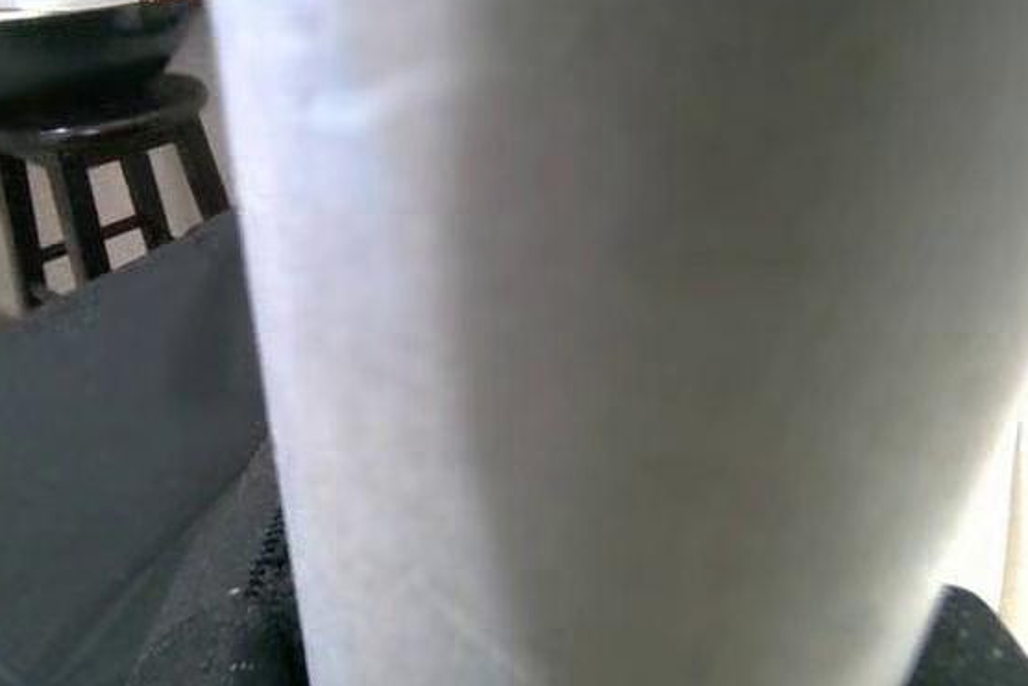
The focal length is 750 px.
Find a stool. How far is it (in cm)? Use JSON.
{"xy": [67, 135], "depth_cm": 79.7}
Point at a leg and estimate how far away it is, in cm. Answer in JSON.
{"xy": [193, 147], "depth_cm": 89.0}
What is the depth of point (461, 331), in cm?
5.0
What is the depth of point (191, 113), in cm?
86.7
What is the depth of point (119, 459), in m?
0.28
